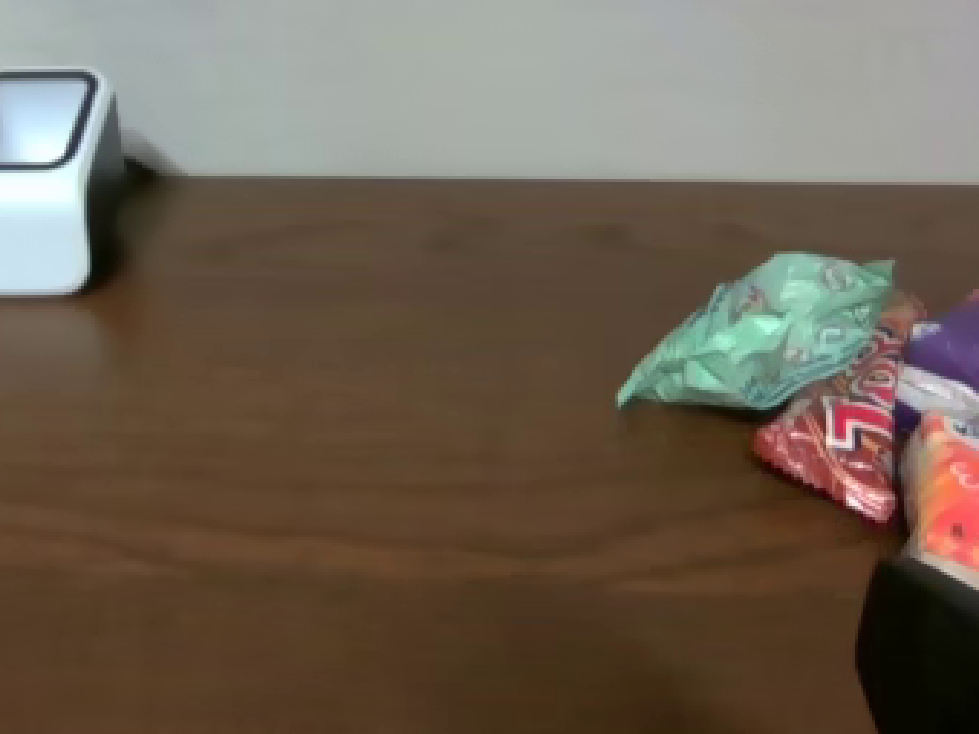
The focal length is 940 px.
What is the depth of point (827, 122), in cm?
58.1
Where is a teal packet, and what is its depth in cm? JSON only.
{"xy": [781, 327], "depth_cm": 37.1}
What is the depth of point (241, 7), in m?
0.571
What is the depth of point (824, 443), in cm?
34.8
